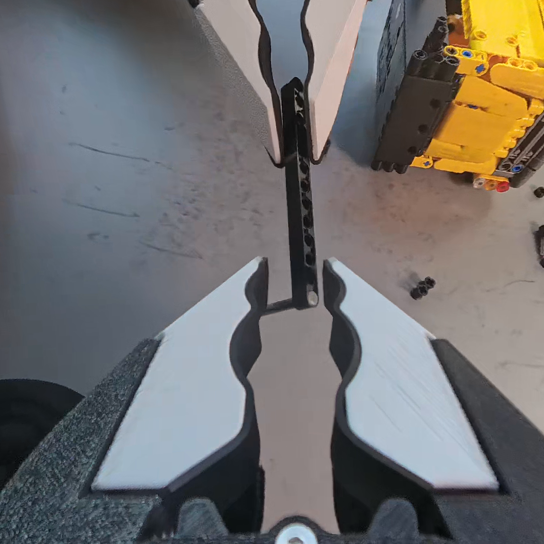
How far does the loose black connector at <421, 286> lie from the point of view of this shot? approx. 8.6 inches
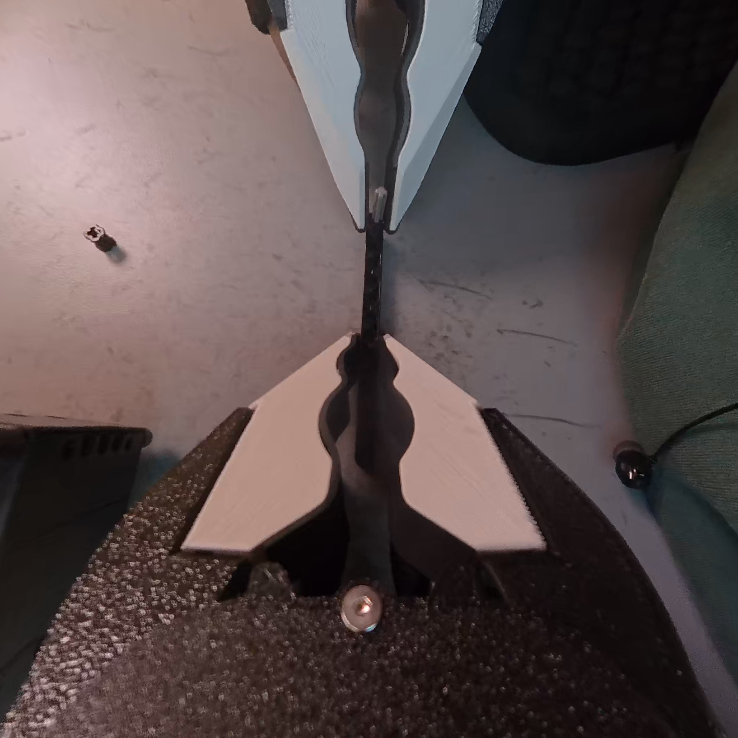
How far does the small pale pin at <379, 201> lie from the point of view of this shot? approx. 5.8 inches
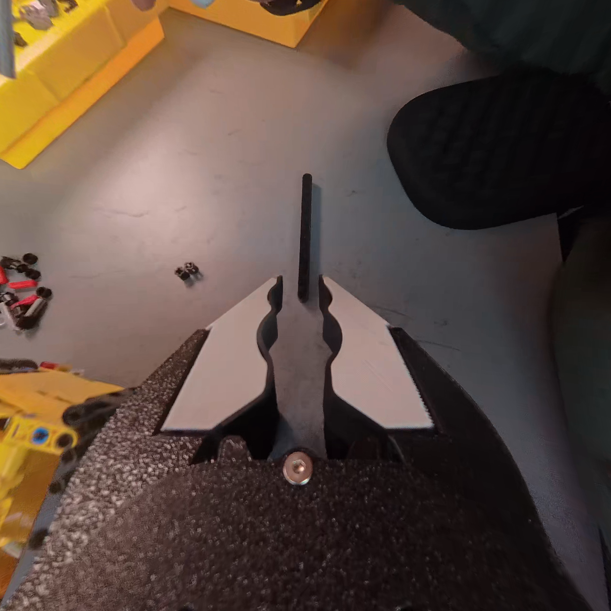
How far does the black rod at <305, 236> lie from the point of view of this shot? approx. 7.4 inches
